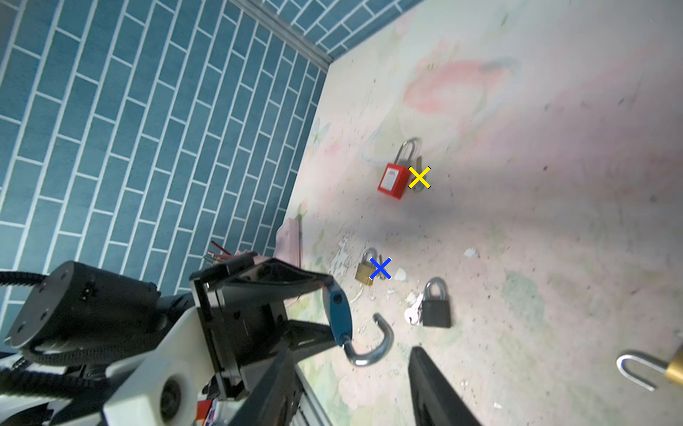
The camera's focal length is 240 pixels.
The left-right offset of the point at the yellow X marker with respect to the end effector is 110 mm to the right.
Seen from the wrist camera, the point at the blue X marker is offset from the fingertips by 56 mm to the right.
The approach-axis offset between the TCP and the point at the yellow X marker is 284 mm.
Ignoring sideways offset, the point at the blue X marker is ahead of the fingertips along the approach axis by 240 mm.
